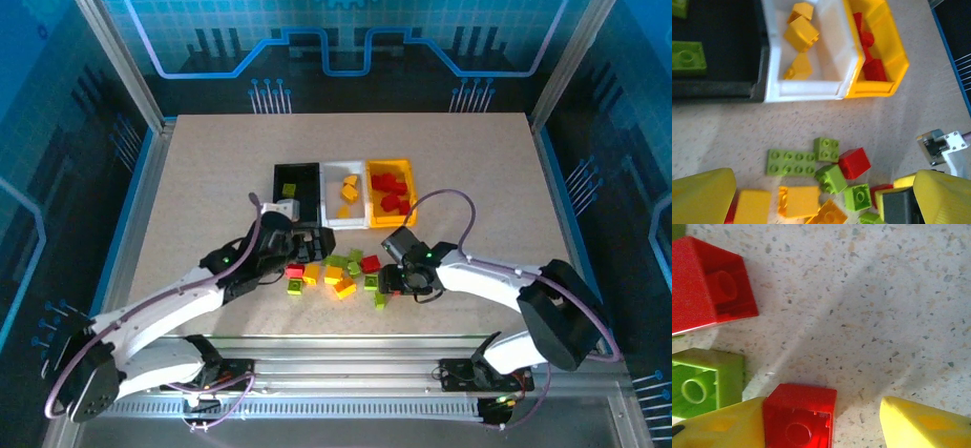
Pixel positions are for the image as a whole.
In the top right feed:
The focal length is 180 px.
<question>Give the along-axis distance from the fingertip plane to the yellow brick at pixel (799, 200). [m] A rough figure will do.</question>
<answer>Around 0.07 meters forward.</answer>
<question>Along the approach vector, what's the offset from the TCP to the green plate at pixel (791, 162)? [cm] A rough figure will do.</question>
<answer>About 11 centimeters.</answer>
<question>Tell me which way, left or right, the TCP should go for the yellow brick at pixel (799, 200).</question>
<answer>Left.</answer>
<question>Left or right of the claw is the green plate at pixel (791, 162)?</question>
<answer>My answer: left.</answer>
